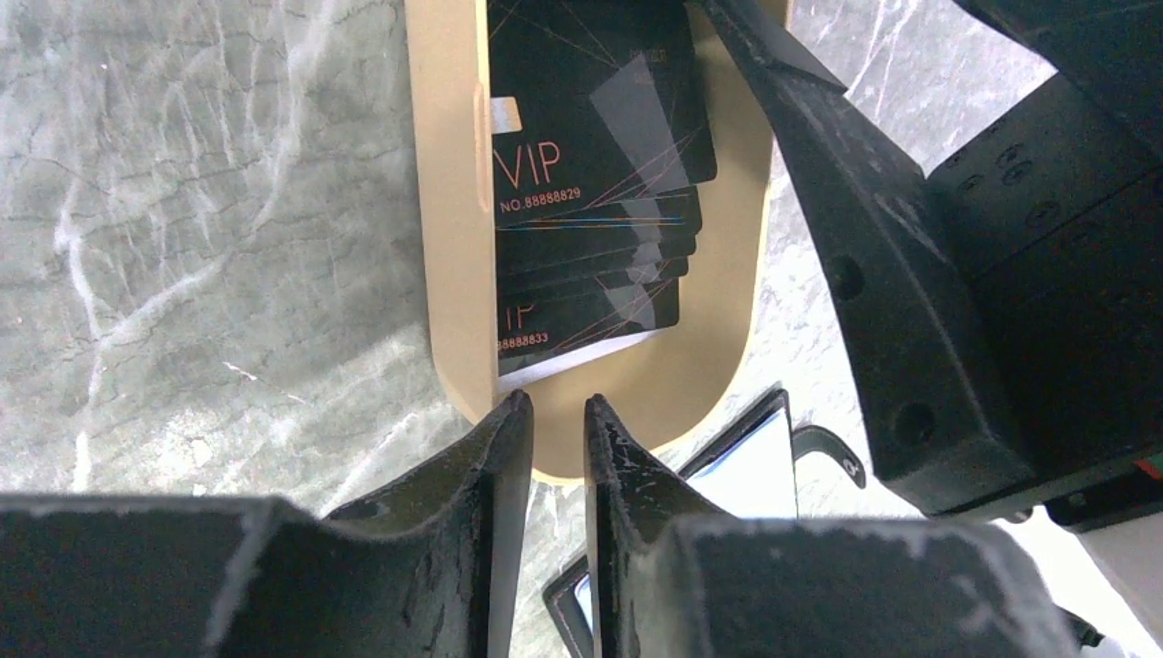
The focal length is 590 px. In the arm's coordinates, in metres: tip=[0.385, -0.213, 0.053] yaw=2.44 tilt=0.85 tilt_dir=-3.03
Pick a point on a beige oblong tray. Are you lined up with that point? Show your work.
Beige oblong tray: pixel (664, 380)
Where the gripper would land, going straight down: (493, 366)
Error right in the image ~ 0.062 m
Error up in the image ~ -0.017 m
Image right, in the arm's axes = (cos(yaw), sin(yaw)) = (cos(2.44), sin(2.44)) = (-0.764, 0.645)
Image up, in the arm's axes = (-sin(yaw), cos(yaw)) = (-0.645, -0.764)
Move = error right * image right + error up * image up = 0.062 * (-0.764, 0.645) + (-0.017) * (-0.645, -0.764) = (-0.036, 0.053) m
Goal = tip + move = (0.385, -0.213) + (-0.036, 0.053) = (0.349, -0.160) m
Length of the move = sqrt((-0.036)**2 + 0.053**2) = 0.064 m
Lined up (within 0.02 m)? 0.064 >= 0.02, so no
